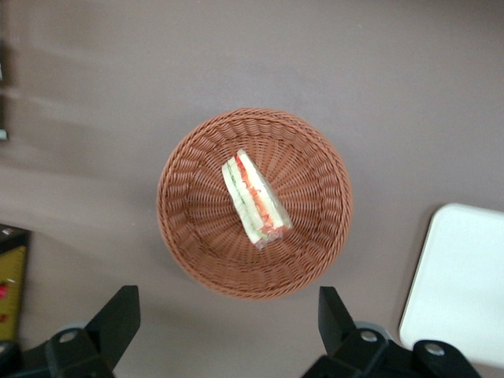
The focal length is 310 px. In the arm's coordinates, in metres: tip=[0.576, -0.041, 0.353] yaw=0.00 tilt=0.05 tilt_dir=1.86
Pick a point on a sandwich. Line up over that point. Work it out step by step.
Sandwich: pixel (253, 198)
Going straight down, the gripper lands at: (246, 211)
Offset right in the picture ≈ 0.009 m
Offset up in the picture ≈ 0.016 m
Picture right, in the arm's axes = (cos(yaw), sin(yaw)) = (cos(0.00), sin(0.00)) = (1.000, 0.000)
Picture up, in the arm's axes = (-sin(yaw), cos(yaw)) = (0.000, 1.000)
Move = offset right × picture right + offset up × picture up = 0.009 × (1.000, 0.000) + 0.016 × (0.000, 1.000) = (0.009, 0.016) m
Target = tip + move = (0.576, -0.041) + (0.009, 0.016) = (0.585, -0.025) m
Length of the move = √(0.009² + 0.016²) = 0.018 m
Already lined up (within 0.02 m)? 0.018 < 0.02, so yes
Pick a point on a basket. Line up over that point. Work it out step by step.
Basket: pixel (179, 237)
Going straight down, the gripper lands at: (246, 211)
Offset right in the picture ≈ -0.110 m
Offset up in the picture ≈ -0.053 m
Picture right, in the arm's axes = (cos(yaw), sin(yaw)) = (cos(0.00), sin(0.00)) = (1.000, 0.000)
Picture up, in the arm's axes = (-sin(yaw), cos(yaw)) = (0.000, 1.000)
Move = offset right × picture right + offset up × picture up = -0.110 × (1.000, 0.000) + (-0.053) × (0.000, 1.000) = (-0.110, -0.053) m
Target = tip + move = (0.576, -0.041) + (-0.110, -0.053) = (0.466, -0.094) m
Length of the move = √((-0.110)² + (-0.053)²) = 0.122 m
Already lined up (within 0.02 m)? 0.122 ≥ 0.02, so no
